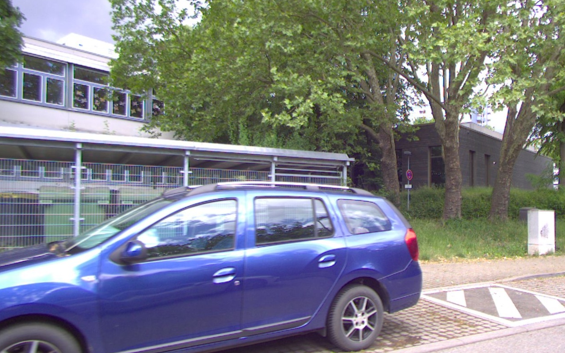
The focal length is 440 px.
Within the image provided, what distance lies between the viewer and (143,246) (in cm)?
336

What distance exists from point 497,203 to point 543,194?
8413 millimetres

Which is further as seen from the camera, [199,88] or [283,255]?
[199,88]

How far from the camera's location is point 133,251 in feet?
10.3

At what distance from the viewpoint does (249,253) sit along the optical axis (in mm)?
3694

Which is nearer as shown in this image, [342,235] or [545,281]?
[342,235]

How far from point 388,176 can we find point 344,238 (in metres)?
16.7

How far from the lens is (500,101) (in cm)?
866

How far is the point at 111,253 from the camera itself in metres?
3.34

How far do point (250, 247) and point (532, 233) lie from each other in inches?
365

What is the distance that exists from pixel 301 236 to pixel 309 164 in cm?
941

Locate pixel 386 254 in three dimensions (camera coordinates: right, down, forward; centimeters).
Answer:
(105, 75, 434)

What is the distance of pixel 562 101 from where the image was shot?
28.1m

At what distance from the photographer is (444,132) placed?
52.7 ft

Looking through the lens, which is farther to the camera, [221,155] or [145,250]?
[221,155]

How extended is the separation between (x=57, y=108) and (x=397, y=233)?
25602mm

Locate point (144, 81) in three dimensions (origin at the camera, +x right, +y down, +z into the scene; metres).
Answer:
(-6.11, -4.07, 20.87)

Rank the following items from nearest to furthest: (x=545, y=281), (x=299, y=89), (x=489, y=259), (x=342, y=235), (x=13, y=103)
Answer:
(x=342, y=235)
(x=545, y=281)
(x=489, y=259)
(x=299, y=89)
(x=13, y=103)

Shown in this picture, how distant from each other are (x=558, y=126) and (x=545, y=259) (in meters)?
23.4

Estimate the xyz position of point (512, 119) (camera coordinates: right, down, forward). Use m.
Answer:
(9.78, -2.35, 18.07)

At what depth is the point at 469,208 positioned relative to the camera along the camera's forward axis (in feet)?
81.0

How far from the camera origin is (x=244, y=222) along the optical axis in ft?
12.4

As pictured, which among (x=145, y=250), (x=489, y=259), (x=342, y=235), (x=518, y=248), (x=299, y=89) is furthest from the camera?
(x=299, y=89)
